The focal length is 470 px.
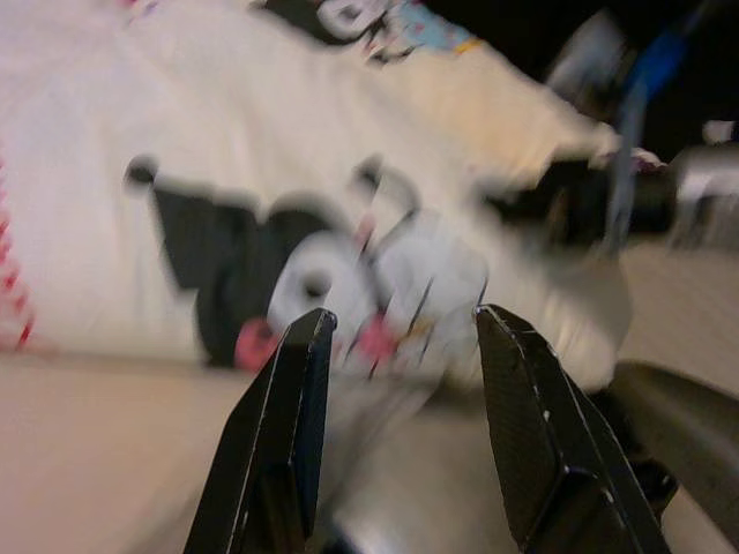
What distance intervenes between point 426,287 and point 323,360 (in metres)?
0.227

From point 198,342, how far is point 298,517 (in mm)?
247

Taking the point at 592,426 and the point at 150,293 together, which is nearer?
the point at 592,426

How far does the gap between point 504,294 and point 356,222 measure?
4.48 inches

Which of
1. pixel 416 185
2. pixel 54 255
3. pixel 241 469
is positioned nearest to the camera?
pixel 241 469

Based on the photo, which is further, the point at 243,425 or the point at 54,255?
the point at 54,255

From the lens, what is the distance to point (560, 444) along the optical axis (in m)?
0.069

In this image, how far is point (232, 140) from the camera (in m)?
0.332

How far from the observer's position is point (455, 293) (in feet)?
1.055

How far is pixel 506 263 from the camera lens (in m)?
0.336

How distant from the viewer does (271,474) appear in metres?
0.068

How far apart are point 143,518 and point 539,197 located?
0.318 meters

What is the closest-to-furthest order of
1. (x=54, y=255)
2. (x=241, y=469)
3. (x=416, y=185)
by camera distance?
(x=241, y=469) → (x=54, y=255) → (x=416, y=185)

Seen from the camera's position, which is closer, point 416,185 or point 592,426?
point 592,426

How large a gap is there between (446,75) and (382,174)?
175mm

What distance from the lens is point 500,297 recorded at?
32.9 centimetres

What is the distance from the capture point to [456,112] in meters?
0.431

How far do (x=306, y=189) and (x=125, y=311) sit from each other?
0.140 metres

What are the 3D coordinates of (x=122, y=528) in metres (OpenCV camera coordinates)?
(-0.135, 0.133, 0.254)

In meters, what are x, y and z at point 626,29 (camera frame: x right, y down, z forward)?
(0.471, -0.467, 0.886)

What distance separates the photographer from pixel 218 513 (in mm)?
62

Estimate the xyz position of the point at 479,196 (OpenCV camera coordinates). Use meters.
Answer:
(0.080, -0.062, 0.362)

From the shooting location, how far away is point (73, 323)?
0.942 feet
